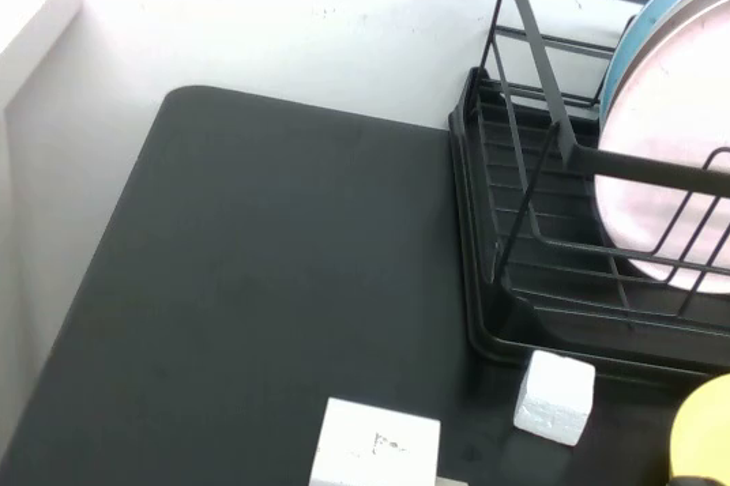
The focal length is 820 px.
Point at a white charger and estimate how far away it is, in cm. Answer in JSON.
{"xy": [375, 463], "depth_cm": 35.5}
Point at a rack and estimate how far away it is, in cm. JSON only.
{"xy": [550, 283], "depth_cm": 52.3}
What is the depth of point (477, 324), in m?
0.480
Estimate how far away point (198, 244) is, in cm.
50.1
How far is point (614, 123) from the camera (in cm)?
49.0
